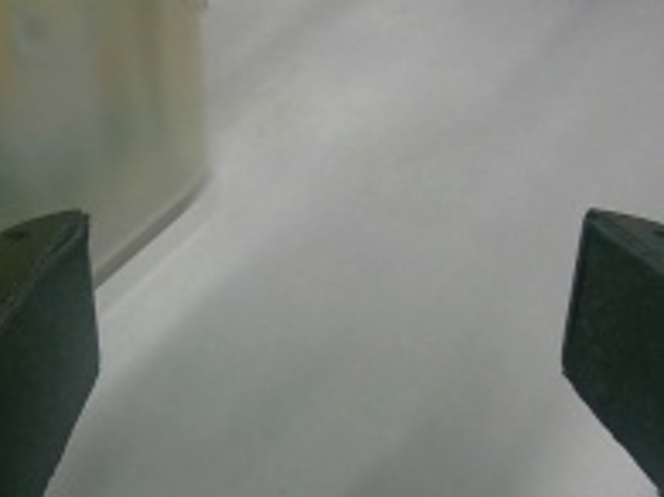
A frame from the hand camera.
How much depth separates the surface at column 175, row 399 from the surface at column 403, row 257? Give it in m. Answer: approx. 0.028m
What is the distance between the camera and the surface at column 468, row 485? Give it in m. Answer: approx. 0.143m
How far away from the viewer does the surface at column 560, row 49 sit? Give it in m. Answer: approx. 0.246m
Estimate the distance between the camera and the surface at column 243, row 365. Give it in m. Answer: approx. 0.163m
